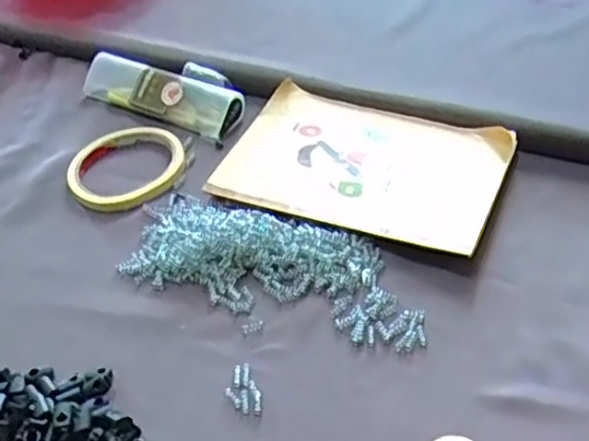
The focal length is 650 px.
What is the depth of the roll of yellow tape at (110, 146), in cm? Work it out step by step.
Edge pixels: (73, 195), (180, 141)
Physical size ≈ 9.5 cm
Size in pixels = √((180 - 73)² + (195 - 141)²) = 120 px
Distance from the camera = focal length · physical size / size in pixels = 650 · 9.5 / 120 = 51.5 cm
